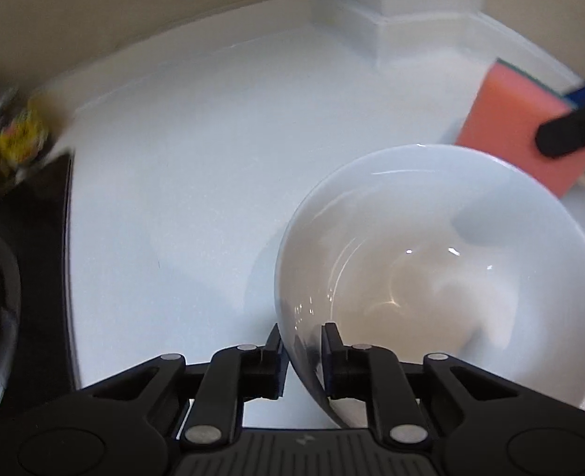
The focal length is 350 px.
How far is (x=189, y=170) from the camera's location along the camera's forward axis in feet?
0.926

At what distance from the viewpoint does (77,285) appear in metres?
0.232

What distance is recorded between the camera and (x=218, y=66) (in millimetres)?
376

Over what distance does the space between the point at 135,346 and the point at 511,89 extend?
0.860 ft

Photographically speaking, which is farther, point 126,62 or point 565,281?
point 126,62

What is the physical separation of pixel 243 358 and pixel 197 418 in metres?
0.035

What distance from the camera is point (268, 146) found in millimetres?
288

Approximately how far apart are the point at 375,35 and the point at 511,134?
0.240 m

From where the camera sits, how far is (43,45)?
11.31 inches

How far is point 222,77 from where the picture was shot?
14.24 inches

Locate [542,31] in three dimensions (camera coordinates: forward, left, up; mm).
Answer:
(258, -265, 228)

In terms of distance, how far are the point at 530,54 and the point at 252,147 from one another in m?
0.318

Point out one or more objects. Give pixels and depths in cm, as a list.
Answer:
- sponge [513,132]: 15.1 cm
- white bowl [438,282]: 18.8 cm

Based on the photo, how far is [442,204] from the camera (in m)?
0.180

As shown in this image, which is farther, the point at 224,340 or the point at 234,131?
the point at 234,131

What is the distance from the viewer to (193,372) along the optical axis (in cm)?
8.8

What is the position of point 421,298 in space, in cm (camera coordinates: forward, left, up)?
(18.7, -7.3, -3.4)

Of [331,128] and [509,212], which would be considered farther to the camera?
[331,128]
